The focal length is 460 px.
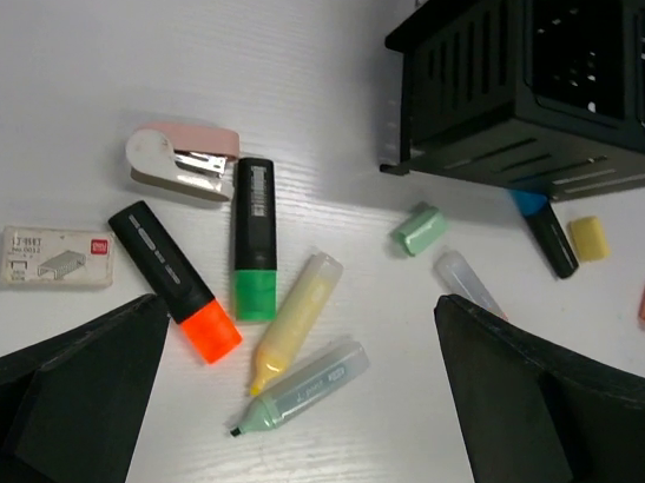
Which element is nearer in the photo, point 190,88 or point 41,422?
point 41,422

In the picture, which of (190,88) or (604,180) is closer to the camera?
(190,88)

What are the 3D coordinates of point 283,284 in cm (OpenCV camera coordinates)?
(-2.6, 2.9, 30.8)

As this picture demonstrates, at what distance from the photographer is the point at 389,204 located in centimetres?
34.9

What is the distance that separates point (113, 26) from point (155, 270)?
149 mm

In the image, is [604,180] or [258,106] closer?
[258,106]

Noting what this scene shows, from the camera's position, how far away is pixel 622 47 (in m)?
0.274

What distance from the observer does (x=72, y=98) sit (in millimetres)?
264

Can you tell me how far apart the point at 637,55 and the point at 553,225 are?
0.518 ft

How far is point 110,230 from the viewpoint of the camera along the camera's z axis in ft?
0.877

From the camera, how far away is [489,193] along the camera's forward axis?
39.2 cm

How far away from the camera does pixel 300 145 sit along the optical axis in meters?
0.322

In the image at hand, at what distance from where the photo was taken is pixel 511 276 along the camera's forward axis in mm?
396

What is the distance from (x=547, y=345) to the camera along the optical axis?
0.319ft

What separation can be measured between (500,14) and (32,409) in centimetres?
28.1

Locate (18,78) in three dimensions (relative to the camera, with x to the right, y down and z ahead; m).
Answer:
(-0.168, -0.090, 0.253)

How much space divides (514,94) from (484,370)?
0.570 feet

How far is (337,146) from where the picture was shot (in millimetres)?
335

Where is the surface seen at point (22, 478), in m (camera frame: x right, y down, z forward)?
(-0.053, 0.042, 0.078)

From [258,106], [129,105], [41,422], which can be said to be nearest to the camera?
[41,422]

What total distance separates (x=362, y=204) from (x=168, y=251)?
143 millimetres

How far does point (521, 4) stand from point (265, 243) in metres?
0.192

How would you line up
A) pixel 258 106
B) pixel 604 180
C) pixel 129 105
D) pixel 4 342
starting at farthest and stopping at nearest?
pixel 604 180 > pixel 258 106 > pixel 129 105 > pixel 4 342
